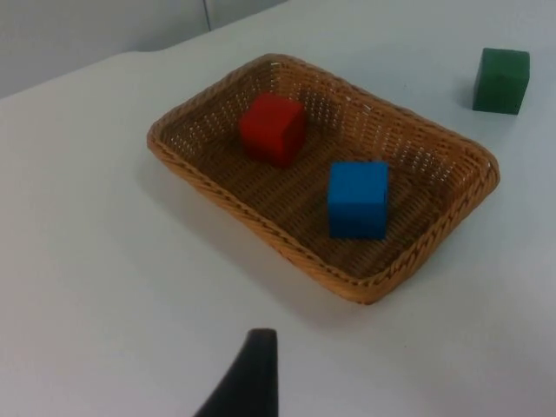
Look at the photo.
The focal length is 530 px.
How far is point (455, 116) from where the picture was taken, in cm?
60.3
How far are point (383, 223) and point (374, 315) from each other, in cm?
8.1
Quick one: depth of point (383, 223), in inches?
18.5
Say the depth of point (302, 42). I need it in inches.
28.6
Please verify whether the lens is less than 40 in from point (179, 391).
yes
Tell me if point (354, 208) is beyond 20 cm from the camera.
yes
